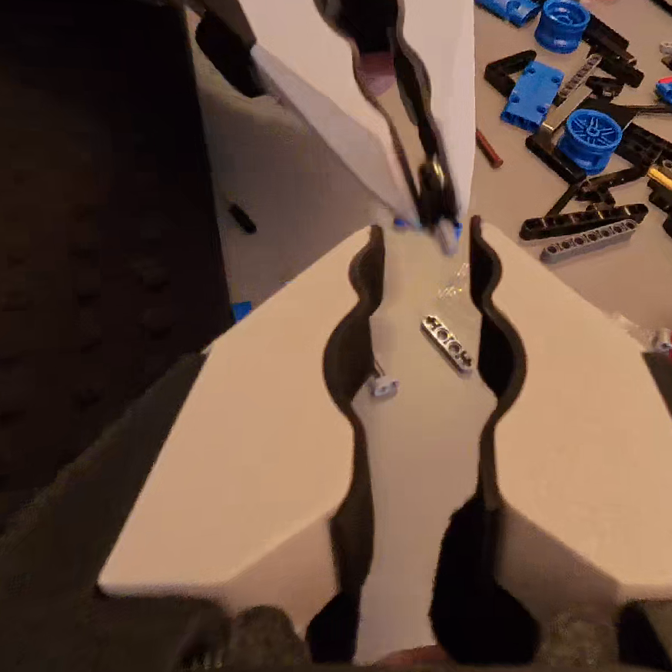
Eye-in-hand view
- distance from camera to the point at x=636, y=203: 296 millimeters
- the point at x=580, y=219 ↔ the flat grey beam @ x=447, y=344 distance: 102 millimeters
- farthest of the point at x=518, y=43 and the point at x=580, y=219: the point at x=518, y=43
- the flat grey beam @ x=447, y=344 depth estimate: 257 millimeters
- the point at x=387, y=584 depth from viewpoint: 215 millimeters
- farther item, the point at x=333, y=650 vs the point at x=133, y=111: the point at x=133, y=111
